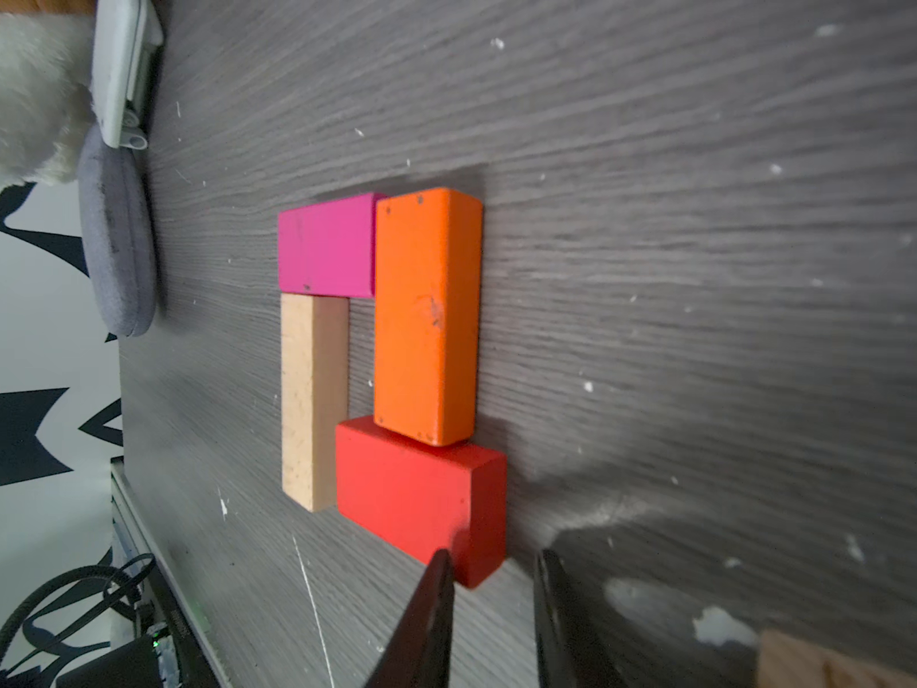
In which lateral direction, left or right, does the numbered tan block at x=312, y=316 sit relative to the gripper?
left
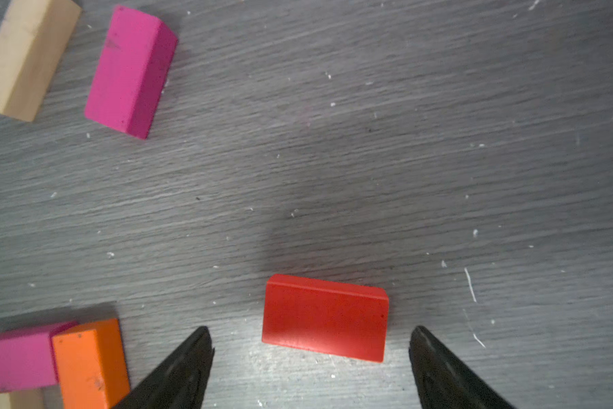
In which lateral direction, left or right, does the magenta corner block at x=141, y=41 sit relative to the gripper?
left
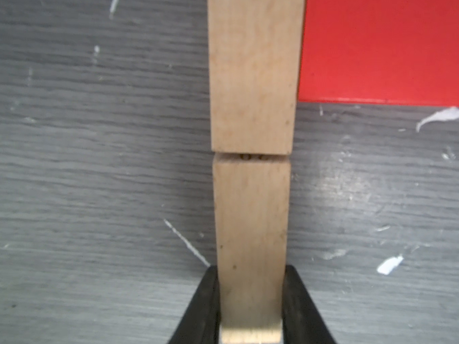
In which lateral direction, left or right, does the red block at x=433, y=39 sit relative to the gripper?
right
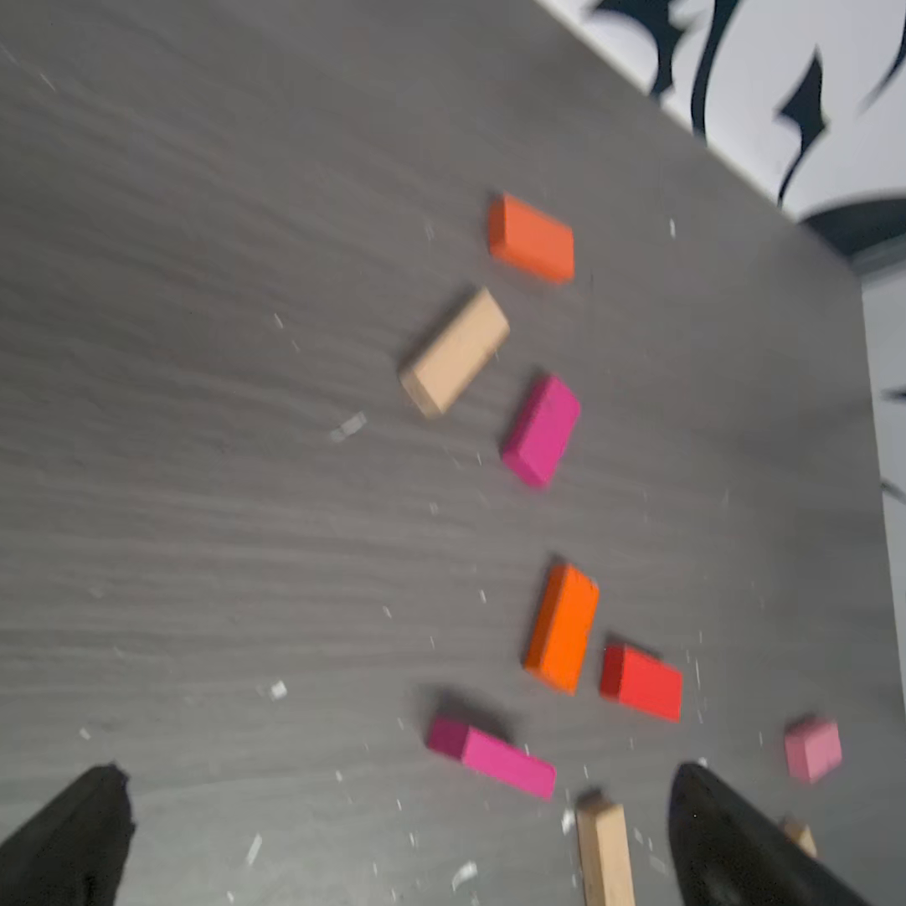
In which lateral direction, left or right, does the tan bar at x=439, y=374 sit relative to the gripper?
right
